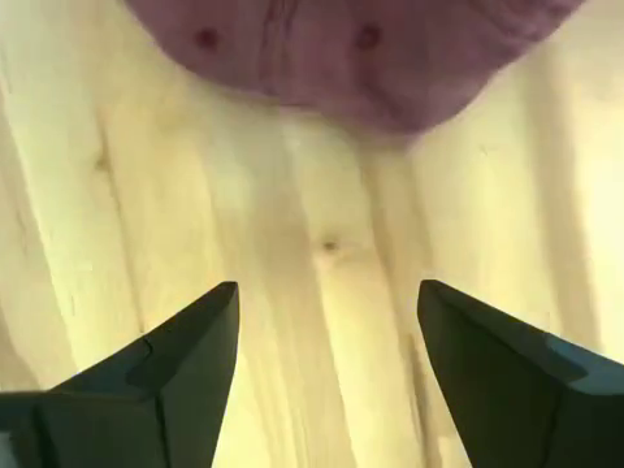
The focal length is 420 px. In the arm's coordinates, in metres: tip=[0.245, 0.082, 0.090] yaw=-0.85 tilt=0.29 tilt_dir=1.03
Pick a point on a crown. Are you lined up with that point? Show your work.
Crown: pixel (354, 47)
Where the gripper would land: (338, 255)
Gap right in the image ≈ 0.006 m
Gap up in the image ≈ 0.099 m
Image right, in the arm's axes = (cos(yaw), sin(yaw)) = (cos(-0.85), sin(-0.85)) = (0.660, -0.751)
Image up, in the arm's axes = (-sin(yaw), cos(yaw)) = (0.751, 0.660)
Move = gap right × image right + gap up × image up = 0.006 × (0.660, -0.751) + 0.099 × (0.751, 0.660) = (0.078, 0.061) m
Goal = tip + move = (0.245, 0.082) + (0.078, 0.061) = (0.323, 0.143) m
Distance to move = √(0.078² + 0.061²) = 0.099 m
Lined up (within 0.02 m)? 0.099 ≥ 0.02, so no
